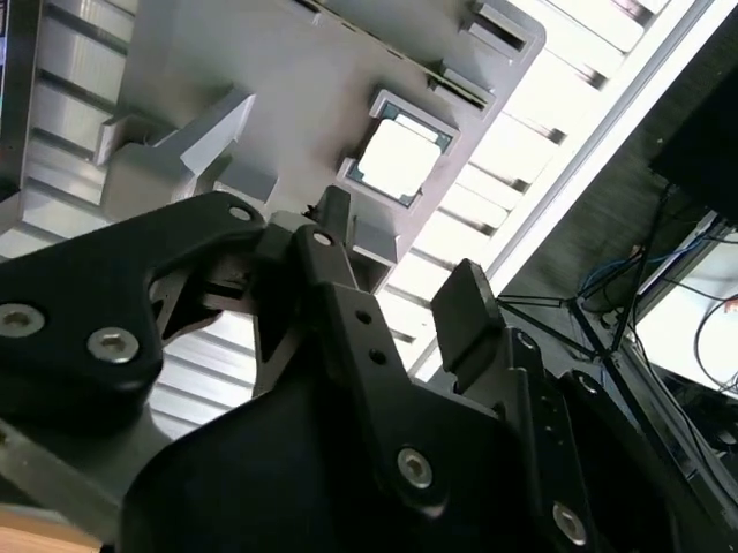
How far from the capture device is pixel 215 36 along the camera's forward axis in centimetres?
26.7

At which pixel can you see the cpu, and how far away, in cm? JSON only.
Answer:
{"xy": [400, 161], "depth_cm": 29.1}

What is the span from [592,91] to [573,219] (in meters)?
1.05

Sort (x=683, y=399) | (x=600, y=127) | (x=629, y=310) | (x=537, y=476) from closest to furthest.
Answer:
1. (x=537, y=476)
2. (x=600, y=127)
3. (x=629, y=310)
4. (x=683, y=399)

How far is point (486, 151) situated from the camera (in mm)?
309

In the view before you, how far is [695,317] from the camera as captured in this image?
124.9 centimetres

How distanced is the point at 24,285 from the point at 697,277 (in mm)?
1435

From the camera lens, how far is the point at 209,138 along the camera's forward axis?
0.724ft

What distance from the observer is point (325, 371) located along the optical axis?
0.261 feet

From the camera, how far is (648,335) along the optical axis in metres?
1.29

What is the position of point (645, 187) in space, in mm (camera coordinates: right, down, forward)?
(731, -229, 1192)

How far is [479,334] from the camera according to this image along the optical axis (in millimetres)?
128

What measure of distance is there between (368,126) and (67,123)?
200 mm

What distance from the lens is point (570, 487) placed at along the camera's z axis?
0.07 meters

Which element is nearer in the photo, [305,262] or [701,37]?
[305,262]

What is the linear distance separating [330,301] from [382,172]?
8.64 inches

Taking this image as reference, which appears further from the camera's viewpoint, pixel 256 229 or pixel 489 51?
pixel 489 51

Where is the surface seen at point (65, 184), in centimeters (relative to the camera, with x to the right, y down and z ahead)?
(-21.6, -6.4, 32.4)
